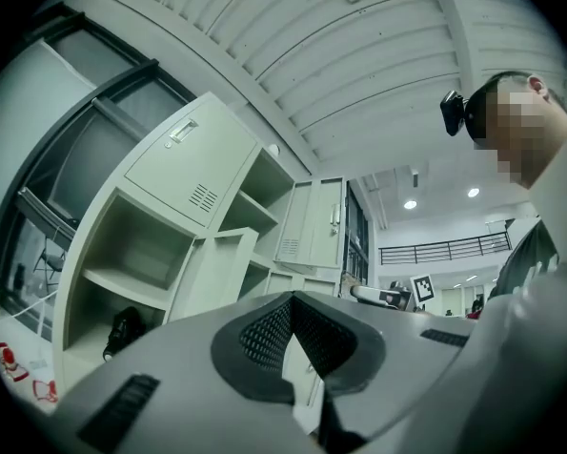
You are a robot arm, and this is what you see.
In this image, is the spot at pixel column 305, row 134 over 3 ft away from the camera? Write 1 for yes and 0 for no. -> 1
In this image, is the spot at pixel column 369, row 106 over 1.6 ft away from the camera? Write 1 for yes and 0 for no. -> 1
In this image, is the spot at pixel column 340, row 103 over 2.2 ft away from the camera? Write 1 for yes and 0 for no. -> 1
In this image, is the spot at pixel column 348, row 243 over 20 ft away from the camera? Write 1 for yes and 0 for no. -> 0
In this image, is the spot at pixel column 360, row 192 over 27 ft away from the camera? Write 1 for yes and 0 for no. -> 0
In this image, is the spot at pixel column 395, row 193 over 7 ft away from the camera? Write 1 for yes and 0 for no. -> 1
how far away is the spot at pixel column 275, row 89 from the camera in this shot
Roughly is fine. -> 4 ft or so.
